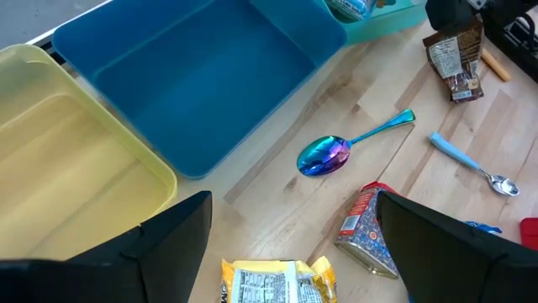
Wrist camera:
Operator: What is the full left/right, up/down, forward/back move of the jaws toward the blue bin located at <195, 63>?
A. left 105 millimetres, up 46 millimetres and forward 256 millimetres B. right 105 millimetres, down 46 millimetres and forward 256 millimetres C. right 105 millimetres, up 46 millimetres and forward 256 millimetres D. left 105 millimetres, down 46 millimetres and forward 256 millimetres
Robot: A
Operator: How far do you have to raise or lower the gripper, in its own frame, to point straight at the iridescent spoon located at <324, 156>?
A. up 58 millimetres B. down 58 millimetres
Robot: B
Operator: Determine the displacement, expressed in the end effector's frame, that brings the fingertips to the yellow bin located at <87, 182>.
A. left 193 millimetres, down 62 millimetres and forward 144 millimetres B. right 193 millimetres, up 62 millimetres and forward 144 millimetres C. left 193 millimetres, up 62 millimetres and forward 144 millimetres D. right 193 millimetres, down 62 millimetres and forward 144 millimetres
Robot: A
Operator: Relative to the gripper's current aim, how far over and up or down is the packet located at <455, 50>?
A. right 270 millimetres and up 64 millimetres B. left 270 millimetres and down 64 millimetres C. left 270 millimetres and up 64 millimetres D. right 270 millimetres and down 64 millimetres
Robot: A
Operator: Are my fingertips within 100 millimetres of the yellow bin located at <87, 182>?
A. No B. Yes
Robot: A
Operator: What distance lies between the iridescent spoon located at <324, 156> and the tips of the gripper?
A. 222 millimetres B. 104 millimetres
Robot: A
